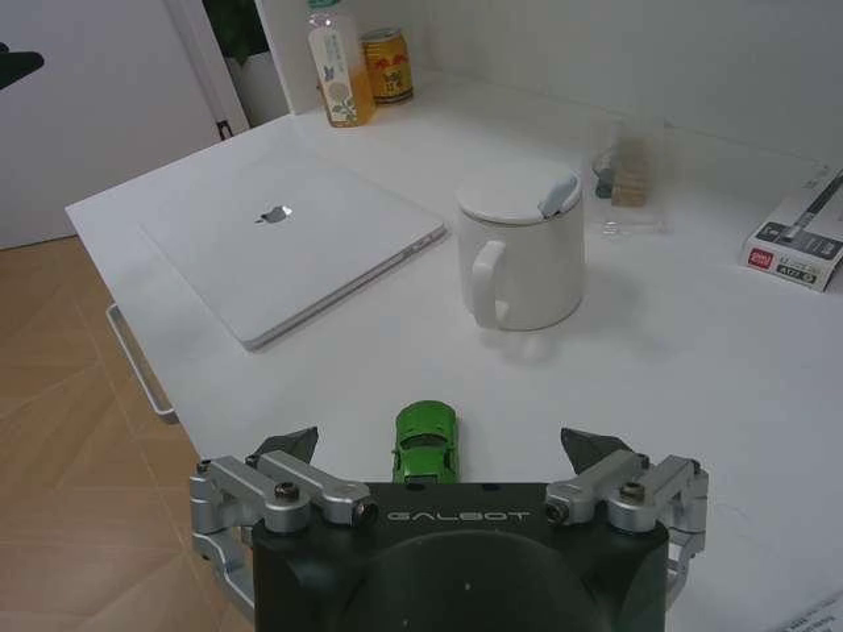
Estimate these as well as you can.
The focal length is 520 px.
Which is farther away in this picture, the slim silver laptop or the tiny green toy car?
Answer:
the slim silver laptop
What's the camera depth reading for the white table?
Answer:
around 32.7 cm
I'd like to know the width of the white lidded mug.
Answer:
around 8.7 cm
Camera distance of the white lidded mug?
Answer:
around 33.6 cm
Calculate the distance from the white lidded mug to the tiny green toy car.
Answer:
around 13.5 cm
What is the Euclidean distance between the slim silver laptop and the white table?
Answer:
around 35.4 cm
